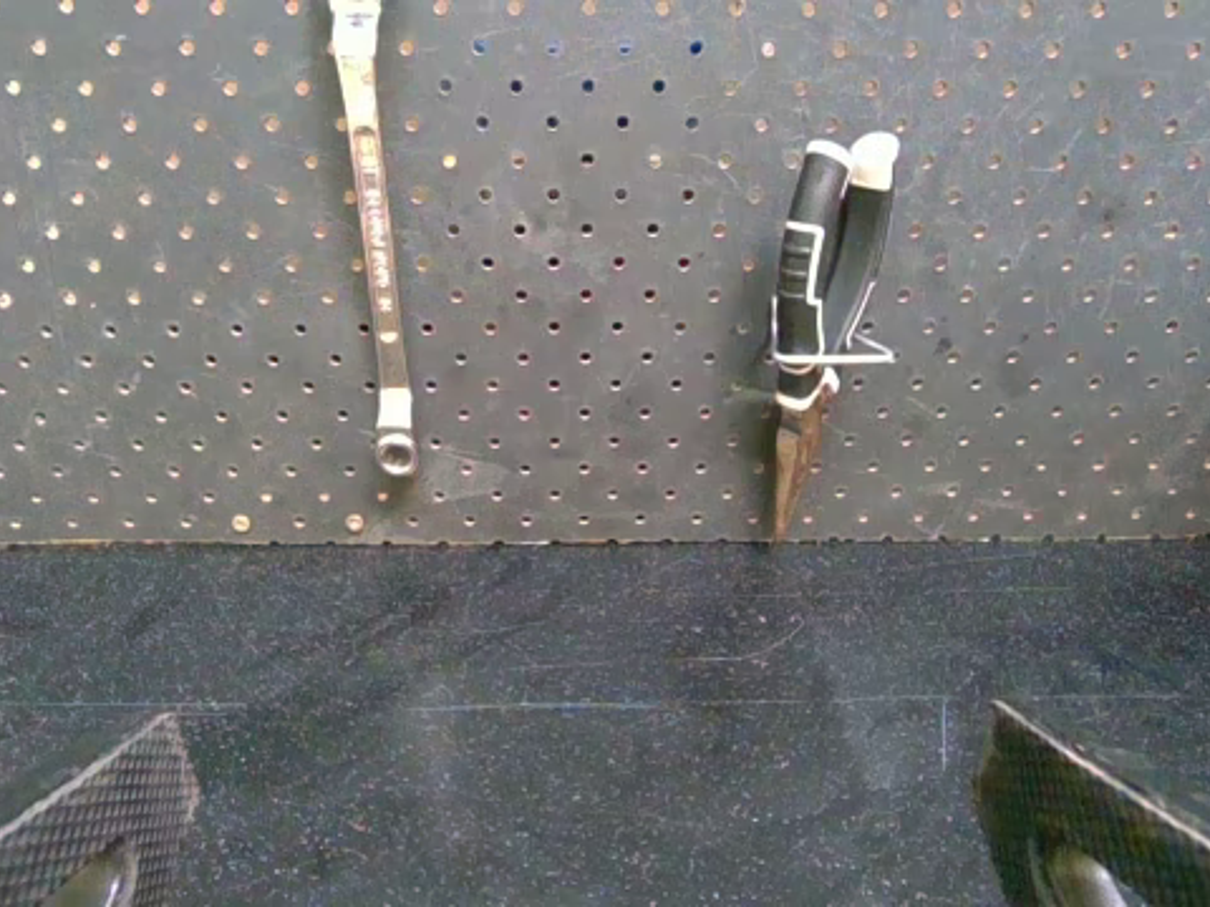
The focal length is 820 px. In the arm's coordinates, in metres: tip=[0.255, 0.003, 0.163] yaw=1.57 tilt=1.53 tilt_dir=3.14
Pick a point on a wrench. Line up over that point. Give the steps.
Wrench: at (379, 253)
Going straight down, the gripper lands: below the picture
Error right in the picture ~ -0.084 m
Error up in the picture ~ 0.239 m
Picture right, in the arm's axes = (cos(yaw), sin(yaw)) = (cos(1.57), sin(1.57)) = (0.001, 1.000)
Picture up, in the arm's axes = (-sin(yaw), cos(yaw)) = (-1.000, 0.001)
Move = error right * picture right + error up * picture up = -0.084 * (0.001, 1.000) + 0.239 * (-1.000, 0.001) = (-0.239, -0.084) m
Goal = tip + move = (0.255, 0.003) + (-0.239, -0.084) = (0.016, -0.081) m
Distance to move = sqrt((-0.239)**2 + (-0.084)**2) = 0.253 m
Lined up already (within 0.02 m)? 0.253 >= 0.02, so no
